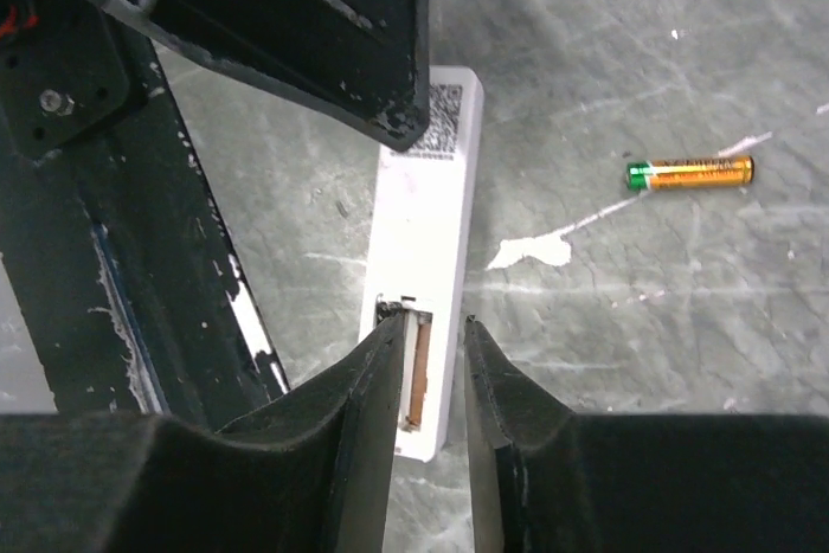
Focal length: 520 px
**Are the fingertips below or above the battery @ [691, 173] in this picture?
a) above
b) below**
b) below

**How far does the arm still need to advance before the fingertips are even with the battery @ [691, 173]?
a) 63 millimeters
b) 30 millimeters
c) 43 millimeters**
a) 63 millimeters

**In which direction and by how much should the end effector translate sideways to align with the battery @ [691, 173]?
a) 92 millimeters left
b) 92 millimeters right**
b) 92 millimeters right

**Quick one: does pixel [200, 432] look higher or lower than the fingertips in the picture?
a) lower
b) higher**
a) lower

